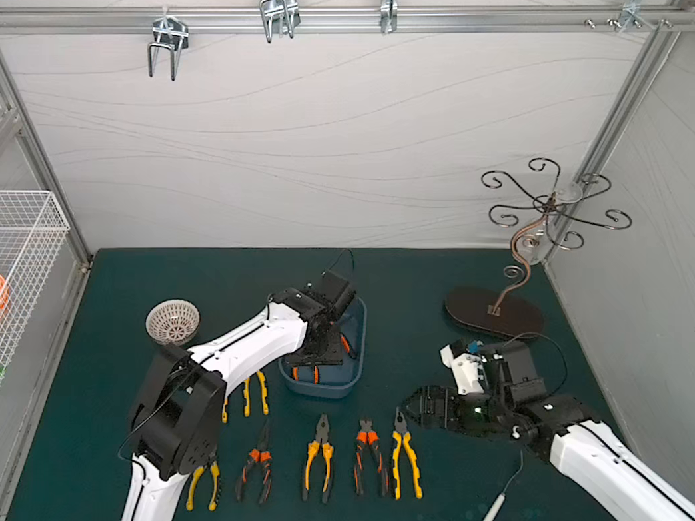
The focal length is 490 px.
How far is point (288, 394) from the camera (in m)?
0.987
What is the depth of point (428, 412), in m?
0.738
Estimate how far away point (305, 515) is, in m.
0.847
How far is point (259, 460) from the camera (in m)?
0.887
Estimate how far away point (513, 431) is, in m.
0.605
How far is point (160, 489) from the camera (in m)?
0.569
